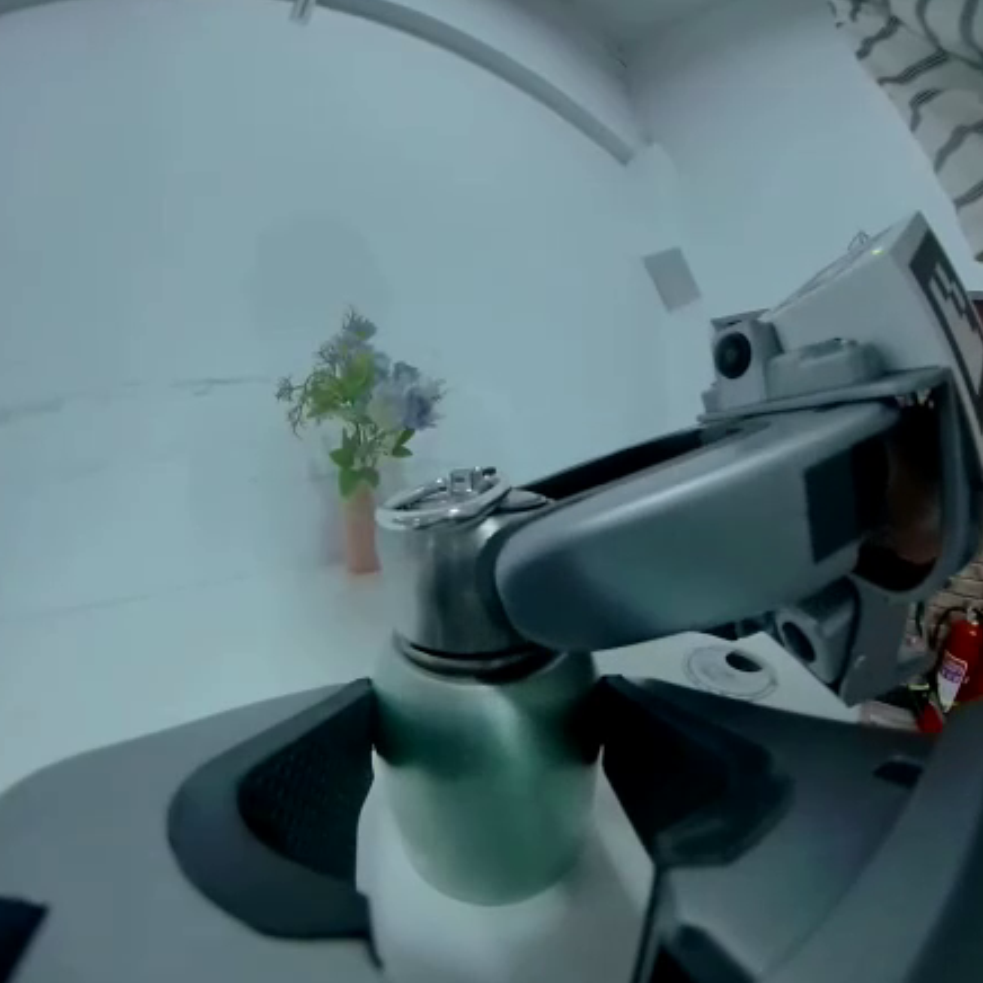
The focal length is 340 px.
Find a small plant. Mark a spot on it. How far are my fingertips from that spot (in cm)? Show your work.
Where the fingertips would meet: at (500, 674), depth ~ 11.0 cm
Small plant: at (386, 402), depth ~ 30.8 cm
Ahead = object depth - fingertip depth = 30.8 - 11.0 = 19.8 cm
Right of the fingertips ~ -9.3 cm
Down from the fingertips ~ -16.3 cm
Total distance = sqrt(ahead**2 + right**2 + down**2) = sqrt(19.8**2 + (-9.3)**2 + (-16.3)**2) = 27.3 cm
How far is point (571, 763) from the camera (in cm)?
7.3
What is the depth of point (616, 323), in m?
0.915
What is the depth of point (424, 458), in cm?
60.1
